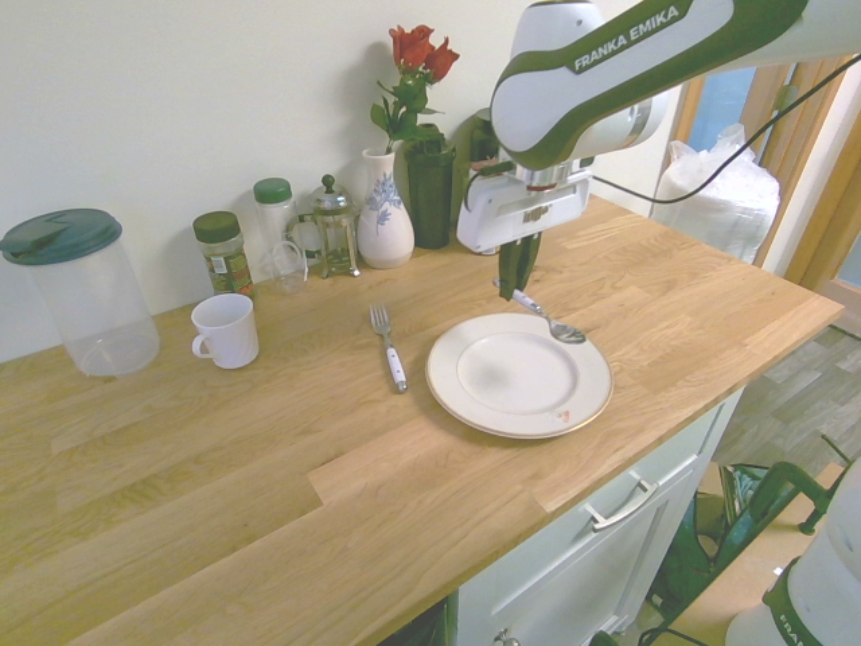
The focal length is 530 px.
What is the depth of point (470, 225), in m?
0.607
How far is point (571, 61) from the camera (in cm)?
41.2
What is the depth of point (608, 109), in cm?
40.6
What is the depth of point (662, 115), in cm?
50.6
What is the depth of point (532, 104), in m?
0.442
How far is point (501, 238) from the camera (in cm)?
63.8
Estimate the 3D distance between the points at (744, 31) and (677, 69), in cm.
4.3
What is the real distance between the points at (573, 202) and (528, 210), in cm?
8.5
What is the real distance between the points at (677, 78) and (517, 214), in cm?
28.0
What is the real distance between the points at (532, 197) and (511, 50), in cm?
16.2
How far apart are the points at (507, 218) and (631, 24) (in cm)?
27.4
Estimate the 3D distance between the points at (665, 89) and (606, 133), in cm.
9.3
